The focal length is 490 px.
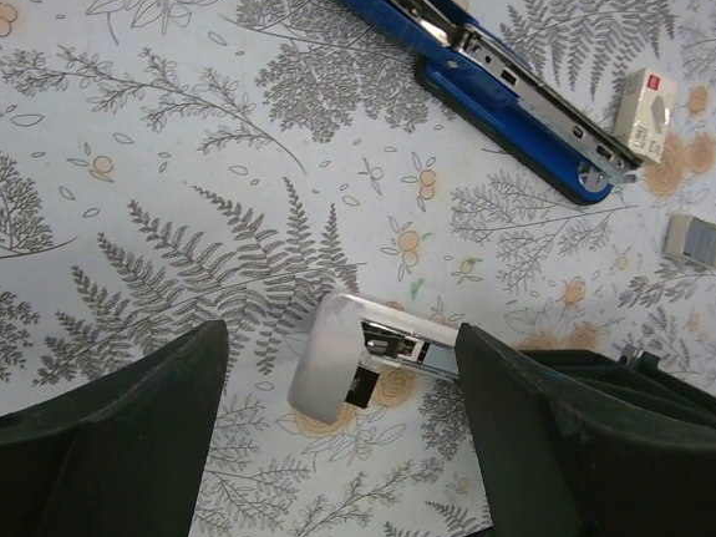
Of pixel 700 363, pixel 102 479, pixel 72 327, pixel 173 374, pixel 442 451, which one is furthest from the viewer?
pixel 700 363

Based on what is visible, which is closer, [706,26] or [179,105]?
[179,105]

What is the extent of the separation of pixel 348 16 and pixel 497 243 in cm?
15.2

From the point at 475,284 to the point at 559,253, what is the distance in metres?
0.069

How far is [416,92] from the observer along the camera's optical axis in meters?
0.265

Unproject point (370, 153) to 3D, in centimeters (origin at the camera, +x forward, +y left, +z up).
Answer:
(25.8, -0.7, 6.0)

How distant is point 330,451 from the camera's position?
0.882 ft

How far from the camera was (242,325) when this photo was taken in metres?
0.241

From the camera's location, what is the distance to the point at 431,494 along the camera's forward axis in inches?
11.85

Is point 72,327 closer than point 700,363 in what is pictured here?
Yes

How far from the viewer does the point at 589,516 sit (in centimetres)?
6.7

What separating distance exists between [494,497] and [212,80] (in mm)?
203

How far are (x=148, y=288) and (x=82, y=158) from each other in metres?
0.062

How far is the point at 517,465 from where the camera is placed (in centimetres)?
9.5

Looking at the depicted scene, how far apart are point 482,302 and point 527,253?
0.044 m

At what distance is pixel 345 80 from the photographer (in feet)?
0.814

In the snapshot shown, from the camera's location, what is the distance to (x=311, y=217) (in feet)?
0.817

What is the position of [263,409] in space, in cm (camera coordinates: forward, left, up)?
(25.0, 4.9, -7.3)

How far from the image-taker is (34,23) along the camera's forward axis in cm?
19.3

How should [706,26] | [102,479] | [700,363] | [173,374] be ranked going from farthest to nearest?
[700,363] → [706,26] → [173,374] → [102,479]

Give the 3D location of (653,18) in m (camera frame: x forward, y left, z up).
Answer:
(0.329, -0.197, 0.167)

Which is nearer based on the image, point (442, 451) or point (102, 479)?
point (102, 479)

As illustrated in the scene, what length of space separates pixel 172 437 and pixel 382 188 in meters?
0.188
